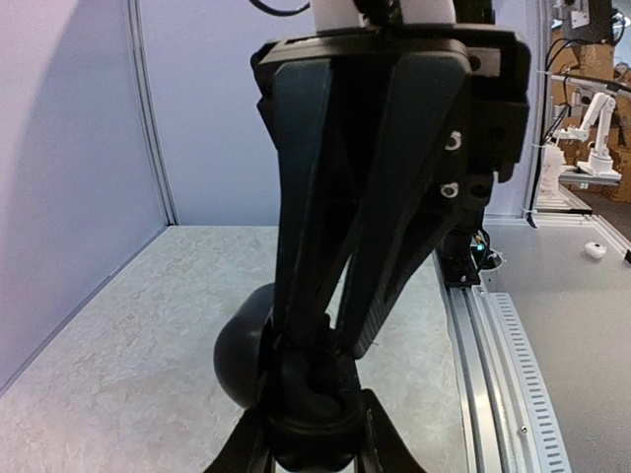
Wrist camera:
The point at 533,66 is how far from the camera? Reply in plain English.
In this image, the depth of the point at 533,66 is roughly 0.606 metres.
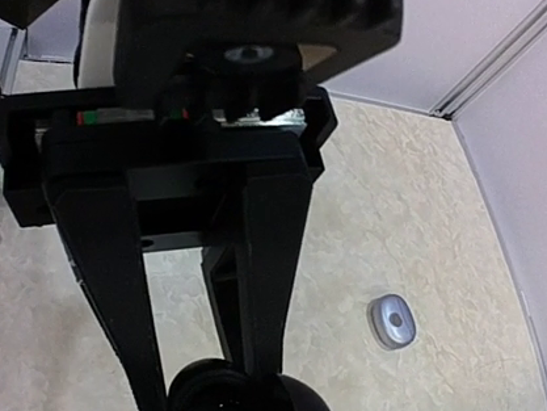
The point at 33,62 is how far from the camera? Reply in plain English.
In this image, the depth of the point at 33,62 is roughly 0.468 metres.
